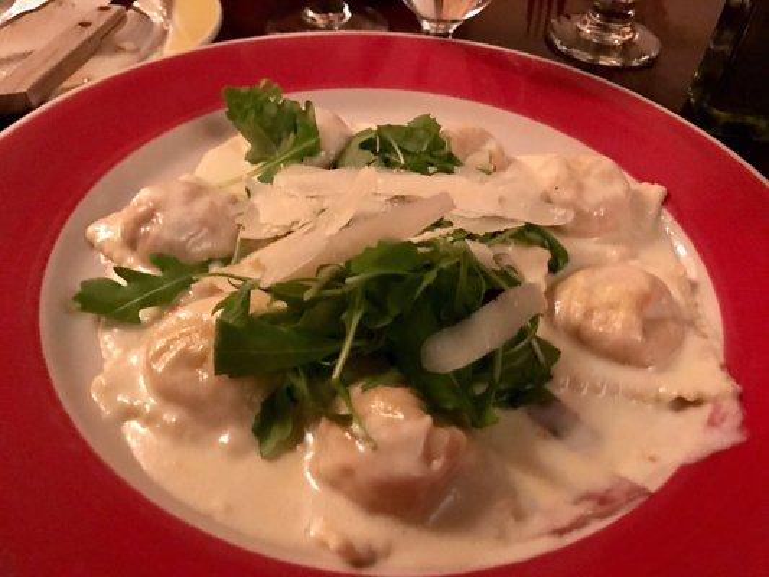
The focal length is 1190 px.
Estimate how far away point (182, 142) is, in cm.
48.0
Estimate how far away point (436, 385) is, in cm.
36.5
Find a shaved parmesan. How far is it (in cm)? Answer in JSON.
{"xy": [460, 191], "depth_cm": 41.5}
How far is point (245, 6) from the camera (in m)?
0.61
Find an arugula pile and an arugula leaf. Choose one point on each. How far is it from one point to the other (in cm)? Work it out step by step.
Arugula pile: at (355, 333), depth ~ 37.3 cm
Arugula leaf: at (137, 289), depth ~ 39.6 cm
Offset across the image ~ 7.5 cm
Depth offset = 39.6 - 37.3 = 2.3 cm
Straight-line distance = sqrt(offset across the image**2 + depth offset**2) = sqrt(7.5**2 + 2.3**2) = 7.8 cm
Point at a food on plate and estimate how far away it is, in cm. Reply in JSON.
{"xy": [403, 341], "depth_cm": 37.1}
